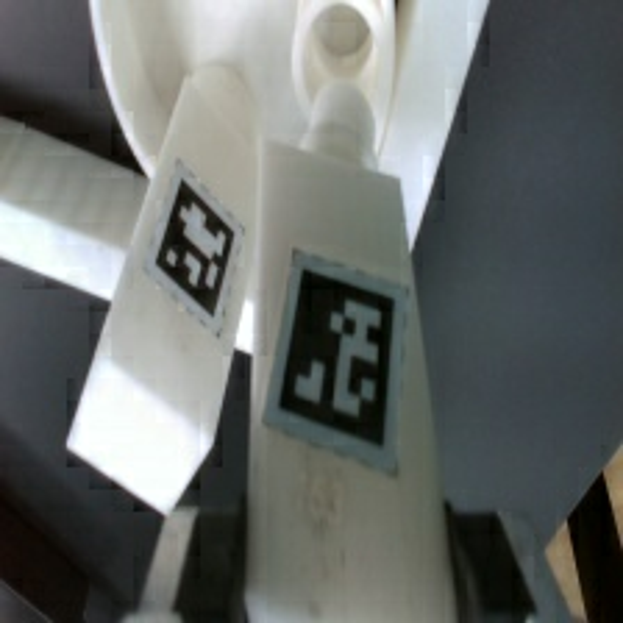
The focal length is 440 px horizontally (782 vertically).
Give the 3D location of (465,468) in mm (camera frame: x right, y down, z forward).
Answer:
(96, 59, 282)

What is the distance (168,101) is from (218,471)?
0.558ft

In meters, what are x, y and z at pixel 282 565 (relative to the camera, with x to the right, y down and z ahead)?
(-0.005, 0.023, 0.070)

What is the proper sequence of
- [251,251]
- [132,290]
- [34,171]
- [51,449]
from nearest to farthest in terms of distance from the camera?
[132,290], [251,251], [34,171], [51,449]

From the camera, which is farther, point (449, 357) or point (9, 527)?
point (9, 527)

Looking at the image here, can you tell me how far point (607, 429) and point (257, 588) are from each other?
0.839ft

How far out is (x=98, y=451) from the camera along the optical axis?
0.142m

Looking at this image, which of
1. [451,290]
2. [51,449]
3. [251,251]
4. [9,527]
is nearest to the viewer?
[251,251]

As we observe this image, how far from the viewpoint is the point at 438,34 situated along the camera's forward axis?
0.461 ft

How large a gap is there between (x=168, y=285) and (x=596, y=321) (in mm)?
205

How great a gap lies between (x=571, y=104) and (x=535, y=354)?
0.084 metres

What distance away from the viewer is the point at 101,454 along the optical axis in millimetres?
143

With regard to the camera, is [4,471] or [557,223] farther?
[4,471]

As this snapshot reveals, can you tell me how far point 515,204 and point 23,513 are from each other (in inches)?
15.33

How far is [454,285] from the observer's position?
22.1 centimetres

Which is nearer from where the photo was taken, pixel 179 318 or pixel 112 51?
pixel 179 318

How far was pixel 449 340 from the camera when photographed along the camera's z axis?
0.237 meters

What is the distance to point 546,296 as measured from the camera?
21.8 centimetres

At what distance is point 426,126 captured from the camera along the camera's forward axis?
15.3cm

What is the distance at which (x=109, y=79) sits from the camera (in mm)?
165

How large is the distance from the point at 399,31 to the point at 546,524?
23.9 centimetres

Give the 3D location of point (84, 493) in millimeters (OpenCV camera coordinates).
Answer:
(-179, 81, 341)

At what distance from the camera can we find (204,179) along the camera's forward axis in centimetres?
15.6
